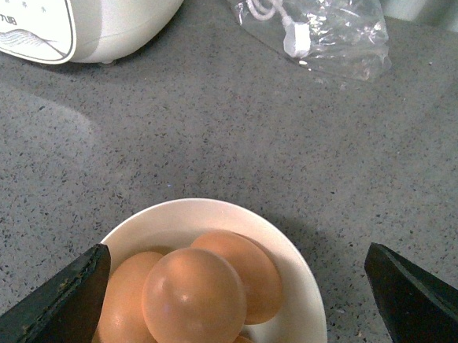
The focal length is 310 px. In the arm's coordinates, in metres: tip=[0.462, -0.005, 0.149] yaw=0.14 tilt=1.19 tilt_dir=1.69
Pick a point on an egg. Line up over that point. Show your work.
Egg: at (194, 297)
Spot straight below the gripper: (224, 277)
Offset right in the image ~ -0.011 m
Offset up in the image ~ -0.008 m
Image right, in the arm's axes = (cos(yaw), sin(yaw)) = (cos(0.14), sin(0.14)) = (0.990, 0.140)
Image up, in the arm's axes = (-sin(yaw), cos(yaw)) = (-0.140, 0.990)
Move = offset right * image right + offset up * image up = -0.011 * (0.990, 0.140) + (-0.008) * (-0.140, 0.990) = (-0.010, -0.009) m
Target = tip + move = (0.462, -0.005) + (-0.010, -0.009) = (0.452, -0.014) m
Length of the move = sqrt((-0.010)**2 + (-0.009)**2) = 0.013 m
Already lined up (within 0.02 m)? 0.013 < 0.02, so yes
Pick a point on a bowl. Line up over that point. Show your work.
Bowl: at (177, 222)
Spot straight below the gripper: (224, 277)
Offset right in the image ~ -0.022 m
Offset up in the image ~ 0.047 m
Image right, in the arm's axes = (cos(yaw), sin(yaw)) = (cos(0.14), sin(0.14)) = (0.990, 0.140)
Image up, in the arm's axes = (-sin(yaw), cos(yaw)) = (-0.140, 0.990)
Move = offset right * image right + offset up * image up = -0.022 * (0.990, 0.140) + 0.047 * (-0.140, 0.990) = (-0.028, 0.043) m
Target = tip + move = (0.462, -0.005) + (-0.028, 0.043) = (0.434, 0.038) m
Length of the move = sqrt((-0.028)**2 + 0.043**2) = 0.051 m
Already lined up (within 0.02 m)? 0.051 >= 0.02, so no
